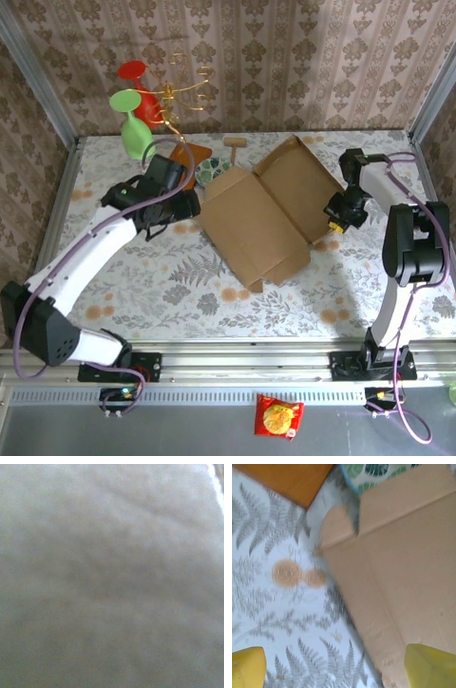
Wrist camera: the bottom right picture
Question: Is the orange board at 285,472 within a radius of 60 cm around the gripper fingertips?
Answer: Yes.

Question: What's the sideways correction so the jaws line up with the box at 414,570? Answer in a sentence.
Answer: Laterally, the box at 414,570 lies away from the gripper tips by 10.3 cm right.

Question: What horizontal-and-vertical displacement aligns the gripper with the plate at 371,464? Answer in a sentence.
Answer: Relative to where the gripper currently aims, the plate at 371,464 lies 6.0 cm right and 9.6 cm up.

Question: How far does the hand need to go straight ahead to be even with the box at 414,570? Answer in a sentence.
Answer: Looking down the gripper's axis, the fingertips are behind the box at 414,570 by 17.2 cm.

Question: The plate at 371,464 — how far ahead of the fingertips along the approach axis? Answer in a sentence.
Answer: For the fingertips to be even with the plate at 371,464, the arm must advance 29.4 cm.

